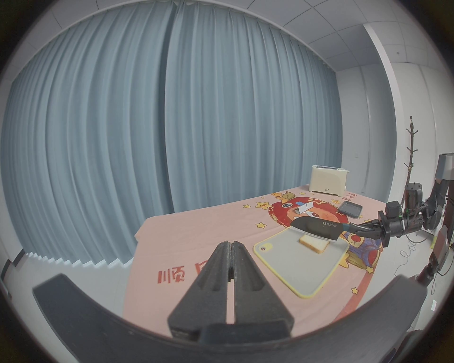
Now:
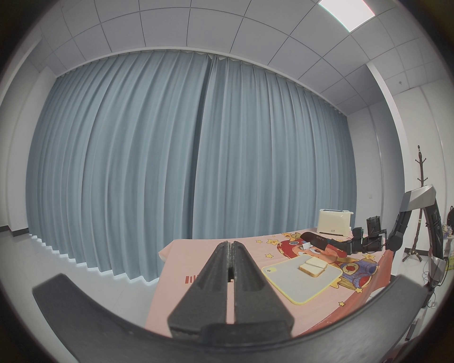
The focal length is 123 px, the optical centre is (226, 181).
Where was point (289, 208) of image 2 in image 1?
[275, 165]
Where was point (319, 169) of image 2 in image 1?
[306, 124]
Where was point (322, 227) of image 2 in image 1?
[315, 185]
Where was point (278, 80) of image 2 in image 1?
[260, 25]
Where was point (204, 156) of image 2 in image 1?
[173, 112]
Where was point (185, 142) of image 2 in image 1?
[148, 99]
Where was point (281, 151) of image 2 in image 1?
[264, 101]
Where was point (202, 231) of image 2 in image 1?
[184, 197]
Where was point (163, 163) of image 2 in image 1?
[126, 129]
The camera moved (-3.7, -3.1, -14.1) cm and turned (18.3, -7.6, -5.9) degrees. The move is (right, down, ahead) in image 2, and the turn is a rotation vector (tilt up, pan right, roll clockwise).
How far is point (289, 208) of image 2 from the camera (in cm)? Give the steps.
Match in image 1: (275, 165)
Lens distortion: too large to triangulate
Depth ≈ 138.8 cm
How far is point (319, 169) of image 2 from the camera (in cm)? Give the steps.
Match in image 1: (306, 124)
Lens distortion: too large to triangulate
Depth ≈ 153.2 cm
